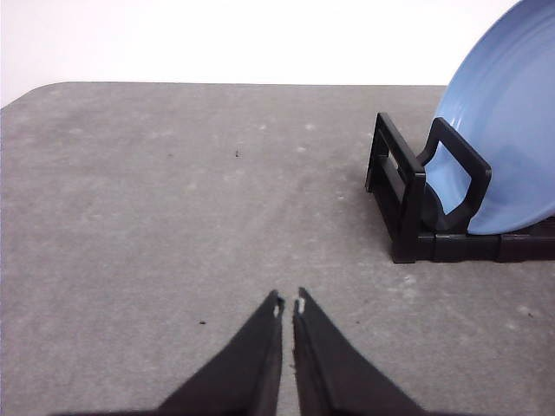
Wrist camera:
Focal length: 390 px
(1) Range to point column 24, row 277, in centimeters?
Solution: 28.7
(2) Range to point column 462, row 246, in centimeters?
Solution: 30.5
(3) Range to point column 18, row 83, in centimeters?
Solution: 68.1
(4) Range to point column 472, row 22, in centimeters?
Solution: 65.3
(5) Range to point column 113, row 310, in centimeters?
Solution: 26.3
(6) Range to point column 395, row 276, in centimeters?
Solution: 29.7
